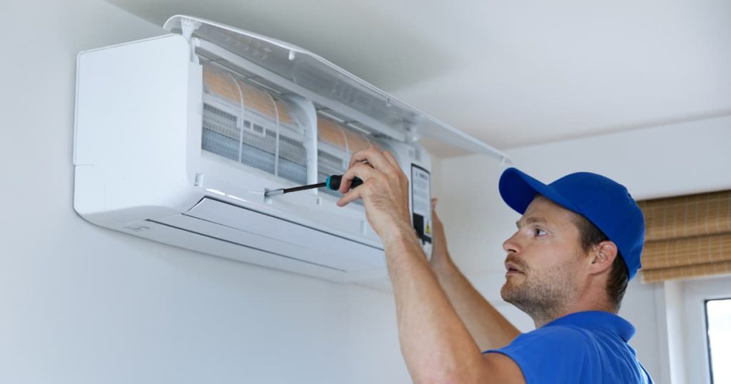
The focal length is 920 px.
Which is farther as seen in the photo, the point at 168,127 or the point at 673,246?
the point at 673,246

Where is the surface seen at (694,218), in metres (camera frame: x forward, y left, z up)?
(2.88, -1.03, -0.08)

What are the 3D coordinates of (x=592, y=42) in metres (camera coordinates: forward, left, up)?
(2.30, -0.57, 0.38)

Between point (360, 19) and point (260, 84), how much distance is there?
11.2 inches

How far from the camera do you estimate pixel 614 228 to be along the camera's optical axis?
1579 millimetres

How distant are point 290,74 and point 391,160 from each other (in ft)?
2.43

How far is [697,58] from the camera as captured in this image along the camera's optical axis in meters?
2.41

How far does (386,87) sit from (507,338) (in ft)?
2.87

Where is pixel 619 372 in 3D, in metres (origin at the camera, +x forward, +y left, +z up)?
(1.40, -0.39, -0.28)

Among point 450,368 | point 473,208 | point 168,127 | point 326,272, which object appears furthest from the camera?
point 473,208

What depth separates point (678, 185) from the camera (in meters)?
2.90

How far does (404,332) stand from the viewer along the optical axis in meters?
1.24

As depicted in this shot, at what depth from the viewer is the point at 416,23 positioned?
7.16ft

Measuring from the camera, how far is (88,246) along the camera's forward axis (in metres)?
1.91

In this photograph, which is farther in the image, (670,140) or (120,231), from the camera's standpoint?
(670,140)

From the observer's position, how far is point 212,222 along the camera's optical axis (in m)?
1.94

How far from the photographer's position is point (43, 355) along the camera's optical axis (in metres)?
1.78

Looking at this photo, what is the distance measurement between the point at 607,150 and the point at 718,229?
17.2 inches

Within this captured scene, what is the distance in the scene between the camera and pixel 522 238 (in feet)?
5.31

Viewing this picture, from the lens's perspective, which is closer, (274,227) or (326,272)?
(274,227)

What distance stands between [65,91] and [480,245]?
1723 millimetres

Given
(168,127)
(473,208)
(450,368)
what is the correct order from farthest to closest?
(473,208) > (168,127) > (450,368)

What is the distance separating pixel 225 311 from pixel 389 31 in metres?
0.80
